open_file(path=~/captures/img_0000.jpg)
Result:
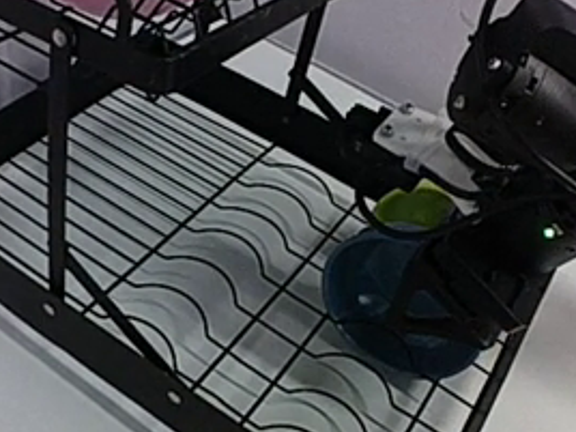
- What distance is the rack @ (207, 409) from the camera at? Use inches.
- 15.1 inches
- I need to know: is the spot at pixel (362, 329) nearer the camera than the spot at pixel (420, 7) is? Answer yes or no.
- yes
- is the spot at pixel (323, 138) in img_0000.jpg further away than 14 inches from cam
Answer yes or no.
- yes
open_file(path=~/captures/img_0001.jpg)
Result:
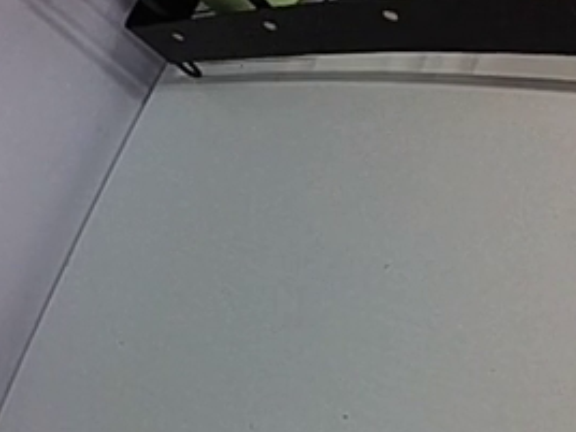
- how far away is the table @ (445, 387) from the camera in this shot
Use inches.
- 13.5 inches
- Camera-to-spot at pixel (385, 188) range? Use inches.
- 16.6 inches
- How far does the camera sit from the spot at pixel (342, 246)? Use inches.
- 16.5 inches
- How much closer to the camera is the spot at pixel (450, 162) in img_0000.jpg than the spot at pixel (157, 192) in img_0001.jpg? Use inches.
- 5.8 inches
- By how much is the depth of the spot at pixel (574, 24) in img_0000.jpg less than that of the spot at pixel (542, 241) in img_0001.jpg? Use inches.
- 2.4 inches
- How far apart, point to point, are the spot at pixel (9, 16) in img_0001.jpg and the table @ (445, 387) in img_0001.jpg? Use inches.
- 17.4 inches
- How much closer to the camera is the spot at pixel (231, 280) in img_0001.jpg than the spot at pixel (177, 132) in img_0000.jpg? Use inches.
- 6.6 inches
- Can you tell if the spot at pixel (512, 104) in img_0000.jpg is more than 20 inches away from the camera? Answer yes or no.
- no
